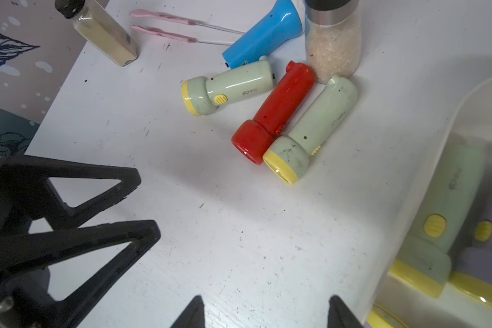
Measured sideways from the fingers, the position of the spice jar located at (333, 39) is 65mm right.
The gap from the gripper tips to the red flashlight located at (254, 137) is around 178mm.
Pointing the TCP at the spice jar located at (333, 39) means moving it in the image up.
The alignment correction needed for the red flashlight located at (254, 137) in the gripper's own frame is 16mm left and 22mm up.
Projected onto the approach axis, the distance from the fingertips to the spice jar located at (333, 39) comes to 193mm.
